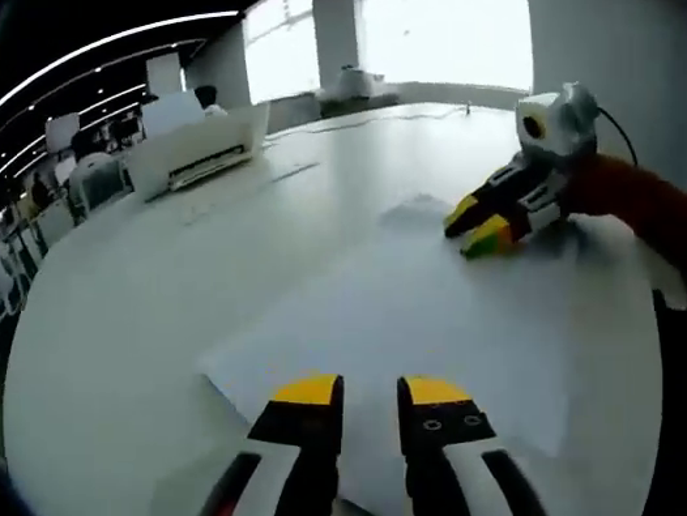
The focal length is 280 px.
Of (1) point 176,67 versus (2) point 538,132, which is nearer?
(2) point 538,132

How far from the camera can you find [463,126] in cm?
79.2

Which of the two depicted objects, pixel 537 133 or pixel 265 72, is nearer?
pixel 537 133

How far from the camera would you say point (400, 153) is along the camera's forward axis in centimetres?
52.2

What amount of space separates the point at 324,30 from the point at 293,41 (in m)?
0.648

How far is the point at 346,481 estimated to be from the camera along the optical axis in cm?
9.8

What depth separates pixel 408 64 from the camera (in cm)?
208.8

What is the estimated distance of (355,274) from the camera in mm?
226

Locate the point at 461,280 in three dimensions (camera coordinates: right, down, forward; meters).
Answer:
(0.092, 0.018, 0.201)

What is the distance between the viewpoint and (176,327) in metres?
0.197

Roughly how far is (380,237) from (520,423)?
0.675 ft

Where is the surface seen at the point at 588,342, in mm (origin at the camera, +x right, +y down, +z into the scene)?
(164, 60, 124)

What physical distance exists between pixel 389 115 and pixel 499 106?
1410 mm

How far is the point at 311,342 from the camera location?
0.174m

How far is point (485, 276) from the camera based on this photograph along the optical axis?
0.200m

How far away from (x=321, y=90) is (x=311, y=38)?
916mm

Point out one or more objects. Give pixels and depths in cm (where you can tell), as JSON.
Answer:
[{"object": "white printer", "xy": [200, 148], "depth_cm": 61.8}, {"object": "white round table", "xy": [119, 327]}, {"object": "papers", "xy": [419, 314], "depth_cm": 18.1}]

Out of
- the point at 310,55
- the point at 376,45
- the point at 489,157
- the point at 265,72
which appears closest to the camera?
the point at 489,157
